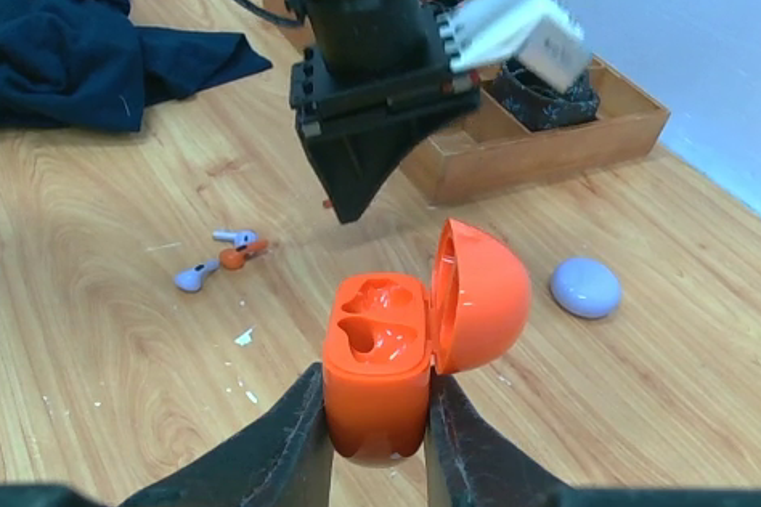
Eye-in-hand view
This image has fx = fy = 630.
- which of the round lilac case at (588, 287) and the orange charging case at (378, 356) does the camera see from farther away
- The round lilac case.
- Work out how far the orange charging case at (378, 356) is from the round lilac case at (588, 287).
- 0.340m.
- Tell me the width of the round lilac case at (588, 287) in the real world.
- 0.049m.
